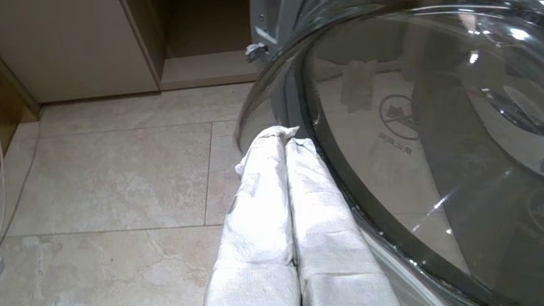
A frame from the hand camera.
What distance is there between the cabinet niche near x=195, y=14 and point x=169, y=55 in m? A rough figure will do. 0.2 m
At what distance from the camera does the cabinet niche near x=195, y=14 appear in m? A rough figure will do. 1.5 m
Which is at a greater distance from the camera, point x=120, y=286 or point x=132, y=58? point x=132, y=58
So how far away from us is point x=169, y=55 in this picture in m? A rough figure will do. 1.4 m
